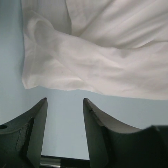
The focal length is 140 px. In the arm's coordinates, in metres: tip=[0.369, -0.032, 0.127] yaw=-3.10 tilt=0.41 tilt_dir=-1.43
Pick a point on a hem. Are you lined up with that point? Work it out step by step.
Hem: at (58, 80)
Where the gripper would land: (67, 70)
Gap right in the image ~ -0.016 m
Gap up in the image ~ -0.021 m
Image right, in the arm's axes = (cos(yaw), sin(yaw)) = (cos(-3.10), sin(-3.10)) = (-0.999, -0.042)
Image up, in the arm's axes = (-sin(yaw), cos(yaw)) = (0.042, -0.999)
Move = gap right * image right + gap up * image up = -0.016 * (-0.999, -0.042) + (-0.021) * (0.042, -0.999) = (0.015, 0.022) m
Target = tip + move = (0.369, -0.032) + (0.015, 0.022) = (0.384, -0.010) m
Distance to move = sqrt(0.015**2 + 0.022**2) = 0.027 m
Lined up (within 0.02 m)? 0.027 >= 0.02, so no
